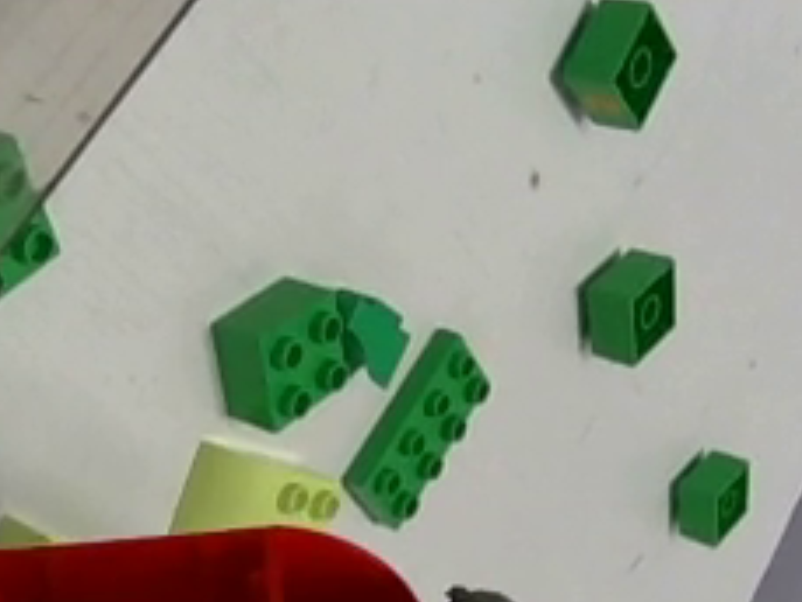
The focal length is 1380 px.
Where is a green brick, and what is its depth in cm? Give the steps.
Pixel: (425, 418)
Edge pixels: (367, 511), (468, 352)
Size in the image = √((468 - 367)² + (511 - 352)²) = 188 px
Physical size ≈ 6.3 cm
Distance = focal length · physical size / size in the image = 1380 · 6.3 / 188 = 46.2 cm
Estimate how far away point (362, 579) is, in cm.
14.2
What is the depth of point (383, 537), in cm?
48.3
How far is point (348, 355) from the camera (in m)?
0.41
